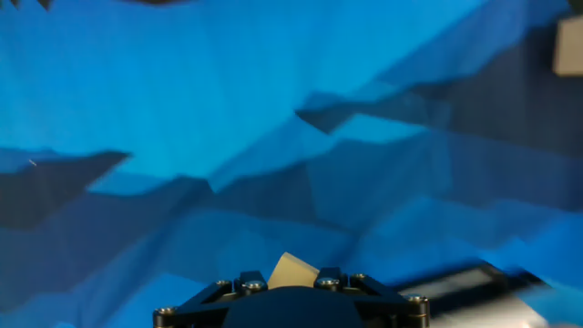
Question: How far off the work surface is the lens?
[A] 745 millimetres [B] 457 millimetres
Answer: [B]

